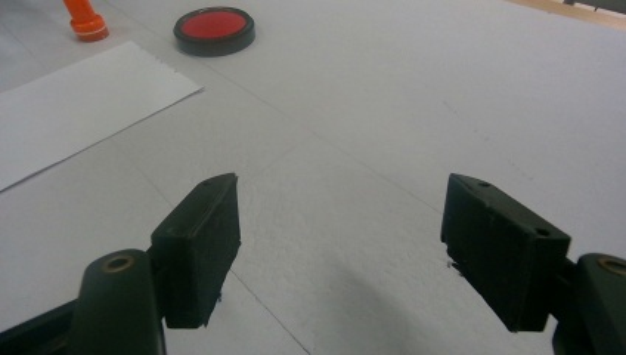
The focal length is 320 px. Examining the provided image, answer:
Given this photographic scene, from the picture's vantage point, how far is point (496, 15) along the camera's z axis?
0.321 meters

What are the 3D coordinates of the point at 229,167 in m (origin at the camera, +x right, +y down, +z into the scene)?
(-0.047, -0.006, 0.184)

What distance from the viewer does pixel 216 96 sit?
8.97 inches

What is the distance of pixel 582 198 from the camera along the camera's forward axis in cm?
16.8

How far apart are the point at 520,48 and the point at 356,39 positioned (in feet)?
0.466

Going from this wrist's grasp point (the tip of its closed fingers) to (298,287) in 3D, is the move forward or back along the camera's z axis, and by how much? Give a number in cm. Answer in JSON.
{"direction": "forward", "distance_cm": 2.5}

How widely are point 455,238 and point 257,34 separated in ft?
0.857

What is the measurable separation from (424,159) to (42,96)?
0.266 m

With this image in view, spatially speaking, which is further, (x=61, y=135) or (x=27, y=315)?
(x=61, y=135)

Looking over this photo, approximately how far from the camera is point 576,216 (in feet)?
0.526

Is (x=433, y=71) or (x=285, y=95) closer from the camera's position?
(x=285, y=95)

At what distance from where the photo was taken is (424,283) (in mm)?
139

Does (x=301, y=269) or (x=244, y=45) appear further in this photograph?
(x=244, y=45)

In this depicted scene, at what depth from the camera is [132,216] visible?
162 millimetres

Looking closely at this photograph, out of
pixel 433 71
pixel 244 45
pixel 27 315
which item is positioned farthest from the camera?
pixel 244 45

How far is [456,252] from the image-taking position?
0.093 metres

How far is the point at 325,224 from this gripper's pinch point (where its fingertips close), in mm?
49

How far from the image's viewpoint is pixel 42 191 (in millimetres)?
172

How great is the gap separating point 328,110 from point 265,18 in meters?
0.155

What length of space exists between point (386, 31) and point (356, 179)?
185 millimetres

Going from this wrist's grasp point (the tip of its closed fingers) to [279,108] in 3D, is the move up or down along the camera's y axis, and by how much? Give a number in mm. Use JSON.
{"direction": "up", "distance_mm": 56}

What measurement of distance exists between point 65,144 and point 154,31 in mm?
150

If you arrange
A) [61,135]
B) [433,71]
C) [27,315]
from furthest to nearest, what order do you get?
[433,71] > [61,135] > [27,315]

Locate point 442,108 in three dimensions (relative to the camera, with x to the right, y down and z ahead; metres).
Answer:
(0.090, -0.048, 0.219)

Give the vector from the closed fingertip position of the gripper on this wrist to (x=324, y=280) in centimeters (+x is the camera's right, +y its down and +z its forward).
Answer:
(-0.4, 3.6, 2.8)

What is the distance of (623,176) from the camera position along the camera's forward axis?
0.178 m

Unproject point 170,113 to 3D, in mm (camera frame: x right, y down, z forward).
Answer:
(-95, -44, 215)
